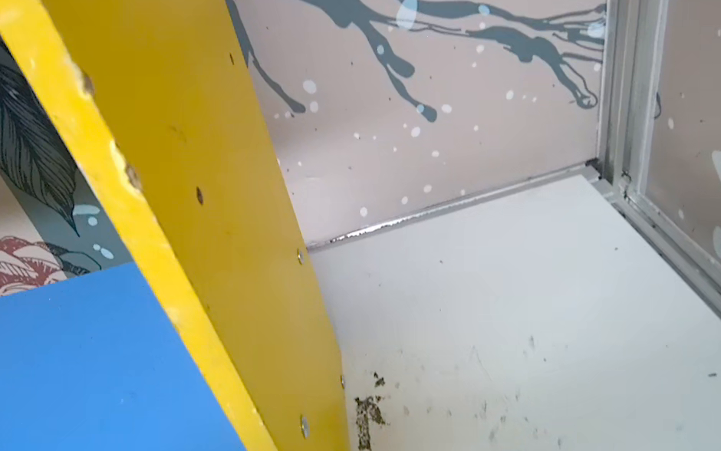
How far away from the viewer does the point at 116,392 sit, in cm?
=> 28.8
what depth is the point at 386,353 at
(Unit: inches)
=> 17.9
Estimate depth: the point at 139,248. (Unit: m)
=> 0.141
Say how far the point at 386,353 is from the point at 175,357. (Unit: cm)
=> 20.8
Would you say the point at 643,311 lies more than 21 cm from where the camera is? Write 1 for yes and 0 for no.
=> 1
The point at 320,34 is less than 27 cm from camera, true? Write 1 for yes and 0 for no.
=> 0
